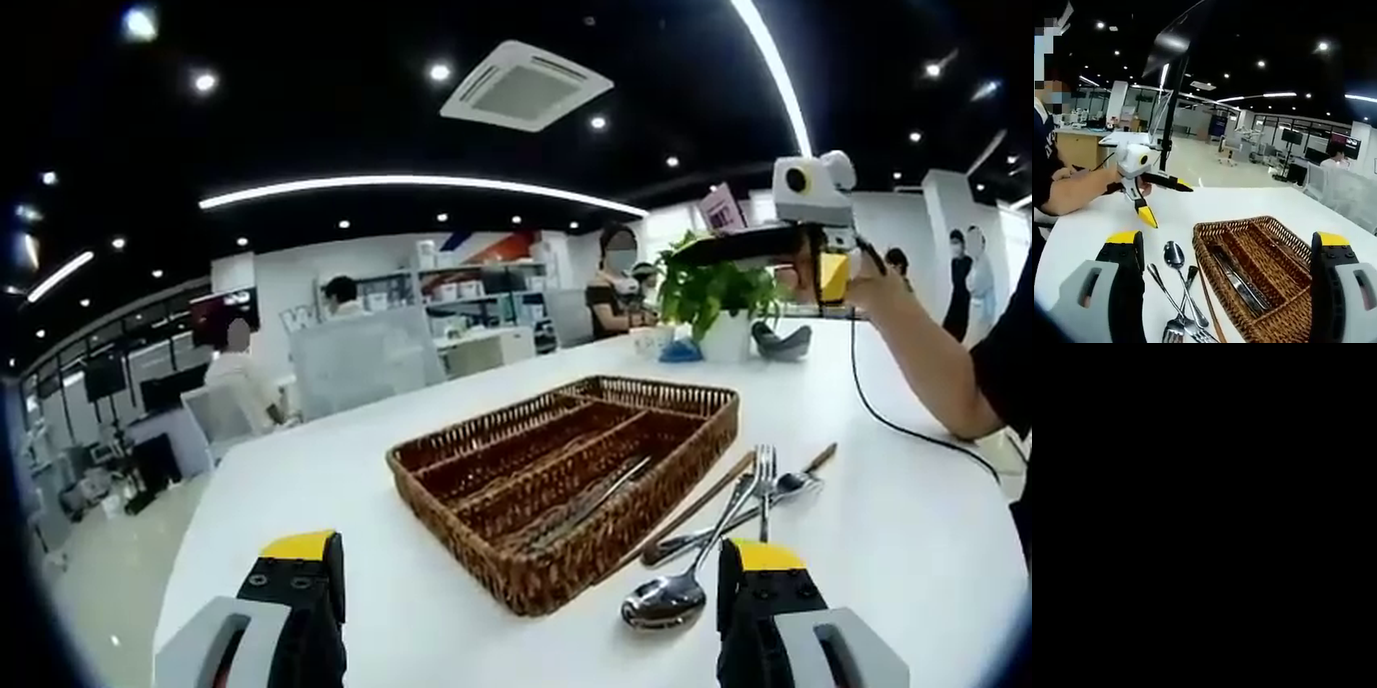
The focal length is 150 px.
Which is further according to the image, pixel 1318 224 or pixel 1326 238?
pixel 1318 224

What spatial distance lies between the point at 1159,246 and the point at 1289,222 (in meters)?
0.471

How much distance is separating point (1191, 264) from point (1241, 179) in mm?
3178

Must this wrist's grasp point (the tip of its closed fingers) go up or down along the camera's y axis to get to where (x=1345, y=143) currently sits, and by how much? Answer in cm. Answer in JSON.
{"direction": "up", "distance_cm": 55.2}

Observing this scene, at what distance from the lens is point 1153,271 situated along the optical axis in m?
0.237

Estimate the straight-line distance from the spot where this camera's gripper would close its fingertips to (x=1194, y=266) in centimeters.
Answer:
21.4

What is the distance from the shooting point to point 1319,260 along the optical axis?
0.058 metres

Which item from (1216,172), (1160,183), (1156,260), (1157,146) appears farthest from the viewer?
(1216,172)

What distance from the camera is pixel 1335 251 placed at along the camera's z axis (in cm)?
5.6

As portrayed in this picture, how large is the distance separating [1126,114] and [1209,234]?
600.5cm

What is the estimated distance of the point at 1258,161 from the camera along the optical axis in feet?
16.988

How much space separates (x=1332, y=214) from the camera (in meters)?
0.589

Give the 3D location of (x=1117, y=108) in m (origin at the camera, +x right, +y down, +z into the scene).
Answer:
(-3.460, -2.300, 4.705)

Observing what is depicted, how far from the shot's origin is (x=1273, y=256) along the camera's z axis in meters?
0.298

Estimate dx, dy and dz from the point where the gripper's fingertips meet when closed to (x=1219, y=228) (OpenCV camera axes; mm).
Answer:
(5, 96, 242)

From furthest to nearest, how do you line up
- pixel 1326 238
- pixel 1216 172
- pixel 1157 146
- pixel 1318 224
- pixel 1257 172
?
pixel 1257 172 > pixel 1216 172 > pixel 1157 146 > pixel 1318 224 > pixel 1326 238

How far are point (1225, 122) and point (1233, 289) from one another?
5829 mm

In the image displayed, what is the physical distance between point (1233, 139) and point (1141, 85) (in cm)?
427.3

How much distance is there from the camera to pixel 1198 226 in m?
0.336

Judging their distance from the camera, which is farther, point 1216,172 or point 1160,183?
point 1216,172

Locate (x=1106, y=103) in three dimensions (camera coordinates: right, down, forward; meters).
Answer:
(-3.949, -2.535, 4.495)

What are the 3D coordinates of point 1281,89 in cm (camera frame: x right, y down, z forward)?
(229.4, -256.1, 375.5)

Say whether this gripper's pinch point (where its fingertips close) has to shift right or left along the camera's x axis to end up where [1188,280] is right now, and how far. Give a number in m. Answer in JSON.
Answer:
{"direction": "left", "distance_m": 0.070}

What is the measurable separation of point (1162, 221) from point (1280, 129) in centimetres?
573.6

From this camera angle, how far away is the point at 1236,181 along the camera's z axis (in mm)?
3200

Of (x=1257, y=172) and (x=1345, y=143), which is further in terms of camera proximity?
(x=1257, y=172)

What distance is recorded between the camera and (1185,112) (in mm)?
5606
